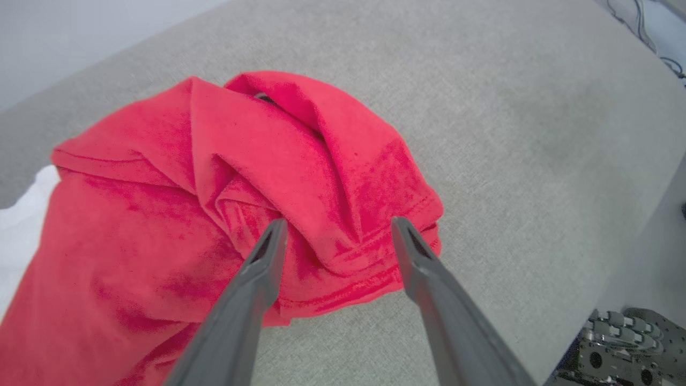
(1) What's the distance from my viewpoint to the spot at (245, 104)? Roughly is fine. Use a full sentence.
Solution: From the lens, the spot at (245, 104) is about 15 centimetres away.
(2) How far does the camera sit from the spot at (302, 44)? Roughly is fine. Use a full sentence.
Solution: The range from the camera to the spot at (302, 44) is 27 centimetres.
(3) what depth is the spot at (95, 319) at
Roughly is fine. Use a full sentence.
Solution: Relative to the camera, the spot at (95, 319) sits at a depth of 12 centimetres.
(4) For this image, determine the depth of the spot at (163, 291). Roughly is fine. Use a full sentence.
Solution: The distance from the camera to the spot at (163, 291) is 13 centimetres.
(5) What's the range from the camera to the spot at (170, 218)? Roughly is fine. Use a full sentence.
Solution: From where the picture was taken, the spot at (170, 218) is about 14 centimetres away.
